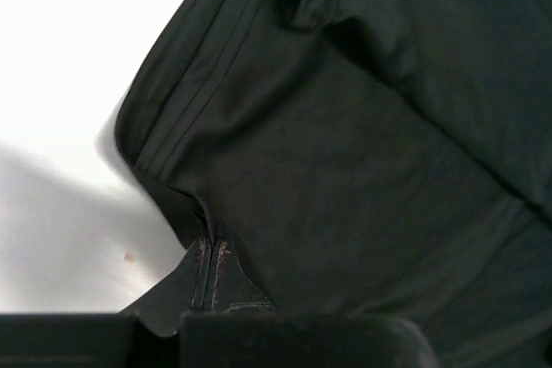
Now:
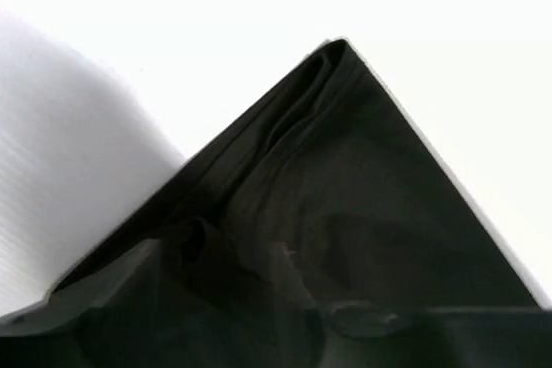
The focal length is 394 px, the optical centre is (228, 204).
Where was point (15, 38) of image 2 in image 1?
out of view
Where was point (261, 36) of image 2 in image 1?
out of view
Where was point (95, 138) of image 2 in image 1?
out of view
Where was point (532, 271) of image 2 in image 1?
out of view
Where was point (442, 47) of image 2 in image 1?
out of view
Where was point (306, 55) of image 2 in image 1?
out of view
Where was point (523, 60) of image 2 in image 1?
out of view
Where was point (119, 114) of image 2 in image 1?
out of view
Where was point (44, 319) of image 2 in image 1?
on the gripper
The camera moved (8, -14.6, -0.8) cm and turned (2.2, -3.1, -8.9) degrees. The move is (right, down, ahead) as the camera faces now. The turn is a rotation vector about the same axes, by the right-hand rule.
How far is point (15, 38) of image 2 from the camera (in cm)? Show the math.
Match in image 1: out of view, so can't triangulate
Depth ~ 16.0 cm
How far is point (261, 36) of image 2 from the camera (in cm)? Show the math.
Match in image 1: out of view, so can't triangulate
Depth ~ 18.0 cm
